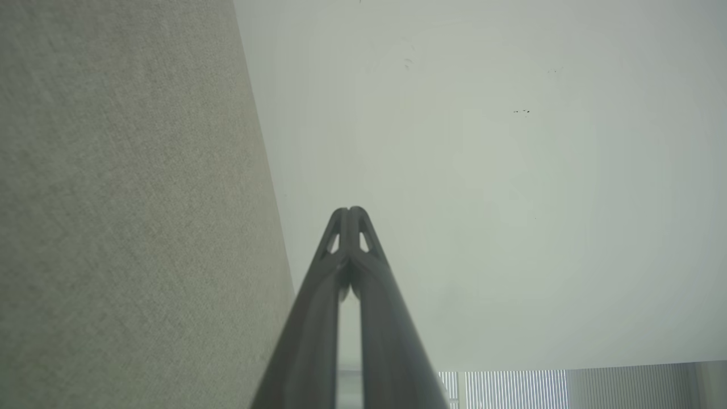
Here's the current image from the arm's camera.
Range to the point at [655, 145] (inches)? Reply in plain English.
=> It's 26.4 inches away.
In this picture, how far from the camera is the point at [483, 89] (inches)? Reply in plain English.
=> 23.2 inches.
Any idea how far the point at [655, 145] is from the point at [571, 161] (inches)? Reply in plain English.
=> About 8.7 inches apart.
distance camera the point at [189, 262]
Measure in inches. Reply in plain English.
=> Its depth is about 8.7 inches.
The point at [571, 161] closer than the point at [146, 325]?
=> No
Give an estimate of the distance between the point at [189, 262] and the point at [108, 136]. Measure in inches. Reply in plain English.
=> Just about 4.4 inches.
